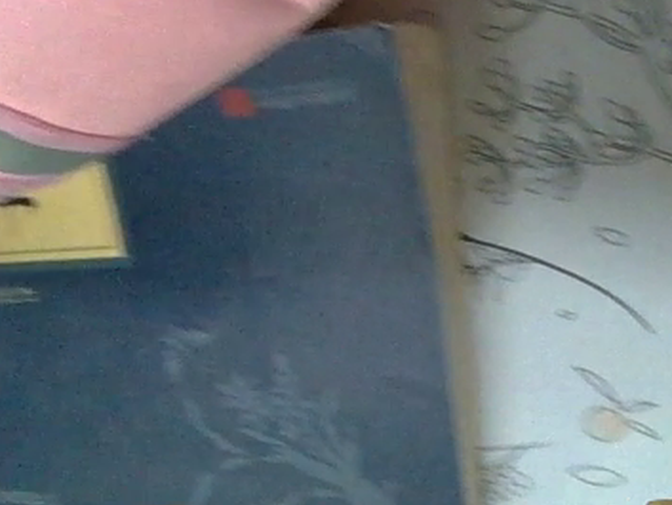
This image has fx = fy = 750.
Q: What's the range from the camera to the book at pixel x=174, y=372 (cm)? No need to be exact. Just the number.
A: 18
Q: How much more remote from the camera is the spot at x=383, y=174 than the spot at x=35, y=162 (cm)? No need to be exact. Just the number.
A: 2
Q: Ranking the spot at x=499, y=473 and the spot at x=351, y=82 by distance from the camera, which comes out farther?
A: spot at x=499, y=473
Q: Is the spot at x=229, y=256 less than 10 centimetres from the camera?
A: no
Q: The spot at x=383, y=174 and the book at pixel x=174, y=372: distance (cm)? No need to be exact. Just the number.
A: 8
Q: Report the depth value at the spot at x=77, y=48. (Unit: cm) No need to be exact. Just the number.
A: 11
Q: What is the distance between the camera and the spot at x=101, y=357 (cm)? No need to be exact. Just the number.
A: 19
